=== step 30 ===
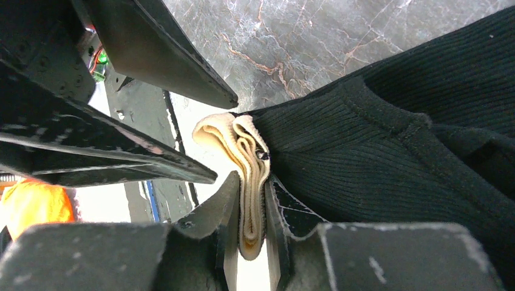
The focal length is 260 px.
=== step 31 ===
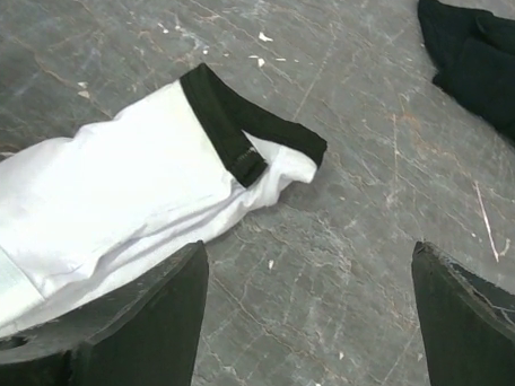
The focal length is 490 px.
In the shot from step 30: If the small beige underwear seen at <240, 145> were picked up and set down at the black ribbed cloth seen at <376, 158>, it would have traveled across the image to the right.
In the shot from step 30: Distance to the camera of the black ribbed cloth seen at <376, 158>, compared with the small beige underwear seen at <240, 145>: closer.
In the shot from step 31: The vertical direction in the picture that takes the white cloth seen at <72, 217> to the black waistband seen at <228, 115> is up.
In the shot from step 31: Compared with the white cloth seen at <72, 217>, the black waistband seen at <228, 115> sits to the right in the photo.
